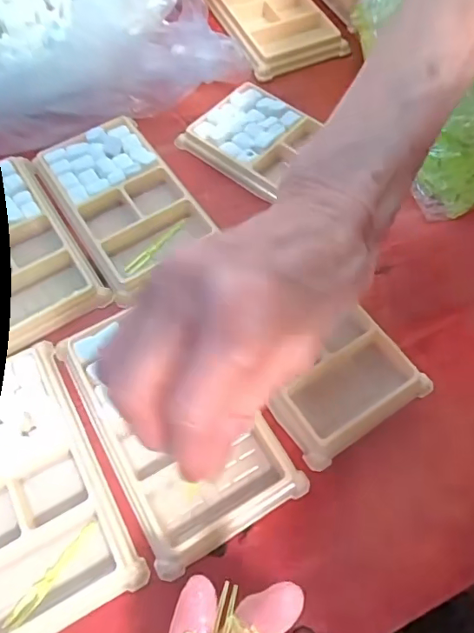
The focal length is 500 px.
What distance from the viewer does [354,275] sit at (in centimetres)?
18.2

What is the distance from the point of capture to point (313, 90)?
403 mm

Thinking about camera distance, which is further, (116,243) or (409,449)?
(116,243)

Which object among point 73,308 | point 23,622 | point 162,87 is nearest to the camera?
point 23,622

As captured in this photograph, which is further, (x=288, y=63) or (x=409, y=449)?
(x=288, y=63)

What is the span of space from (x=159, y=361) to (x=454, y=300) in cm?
20.9

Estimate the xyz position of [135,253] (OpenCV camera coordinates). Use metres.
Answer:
(-0.064, -0.040, 0.314)

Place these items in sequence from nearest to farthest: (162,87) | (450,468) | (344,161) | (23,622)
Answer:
(344,161), (23,622), (450,468), (162,87)

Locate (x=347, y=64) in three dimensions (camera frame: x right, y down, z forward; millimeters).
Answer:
(90, -205, 407)

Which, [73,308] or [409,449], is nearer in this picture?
[409,449]

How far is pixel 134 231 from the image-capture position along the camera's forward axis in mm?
313

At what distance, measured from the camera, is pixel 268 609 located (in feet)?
0.570

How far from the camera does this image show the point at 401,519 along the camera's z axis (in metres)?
0.239

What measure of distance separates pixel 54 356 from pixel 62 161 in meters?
0.143

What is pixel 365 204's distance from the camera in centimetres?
18.7

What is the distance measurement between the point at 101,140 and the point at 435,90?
0.771ft

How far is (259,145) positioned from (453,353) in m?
0.186

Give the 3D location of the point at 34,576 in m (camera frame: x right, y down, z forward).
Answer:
(-0.094, 0.120, 0.231)

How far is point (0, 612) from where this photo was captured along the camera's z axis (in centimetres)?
22.4

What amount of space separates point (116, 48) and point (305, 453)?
0.306 meters

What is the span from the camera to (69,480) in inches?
9.78

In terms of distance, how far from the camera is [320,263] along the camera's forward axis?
0.562 ft

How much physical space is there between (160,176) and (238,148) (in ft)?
0.189
